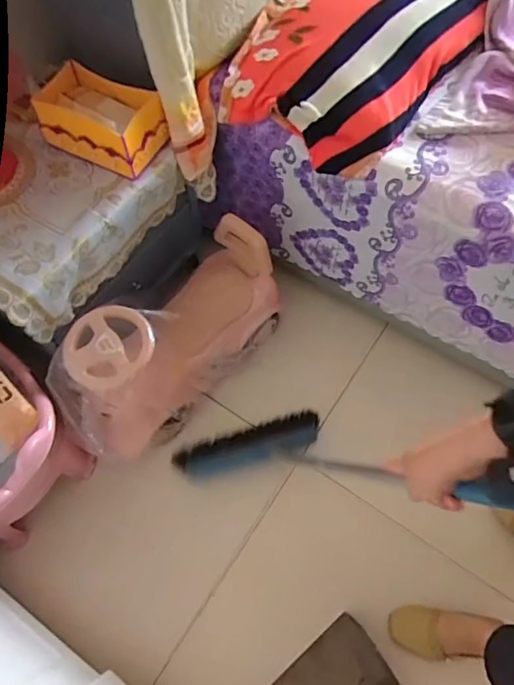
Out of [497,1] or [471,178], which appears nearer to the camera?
[471,178]

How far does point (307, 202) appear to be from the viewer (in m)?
1.093

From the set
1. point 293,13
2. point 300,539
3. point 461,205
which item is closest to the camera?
point 461,205

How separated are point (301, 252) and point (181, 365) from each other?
1.405ft

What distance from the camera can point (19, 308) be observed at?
2.699 feet

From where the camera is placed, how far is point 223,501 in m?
1.193

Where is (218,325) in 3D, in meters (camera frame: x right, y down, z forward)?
(-0.083, -0.036, 1.077)

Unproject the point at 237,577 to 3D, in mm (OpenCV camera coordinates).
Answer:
(-44, 535, 1128)

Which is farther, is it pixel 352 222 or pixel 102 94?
pixel 352 222

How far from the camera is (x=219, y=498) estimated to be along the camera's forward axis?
1192 mm

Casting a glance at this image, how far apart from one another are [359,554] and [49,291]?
90.9 centimetres

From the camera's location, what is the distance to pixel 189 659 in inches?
38.95

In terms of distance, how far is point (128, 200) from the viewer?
92.4 centimetres

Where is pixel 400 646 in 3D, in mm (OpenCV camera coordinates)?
(290, 614, 1005)

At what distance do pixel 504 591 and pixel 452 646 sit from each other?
186 mm

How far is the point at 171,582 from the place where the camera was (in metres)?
1.076

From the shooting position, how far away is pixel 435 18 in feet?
3.390

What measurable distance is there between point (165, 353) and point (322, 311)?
45.4 cm

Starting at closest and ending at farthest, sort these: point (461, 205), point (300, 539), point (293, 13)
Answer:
point (461, 205) → point (293, 13) → point (300, 539)

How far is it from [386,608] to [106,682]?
0.608 metres

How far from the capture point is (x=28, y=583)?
3.259ft

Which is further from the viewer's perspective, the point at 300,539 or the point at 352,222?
the point at 300,539

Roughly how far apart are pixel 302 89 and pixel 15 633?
113.2 centimetres
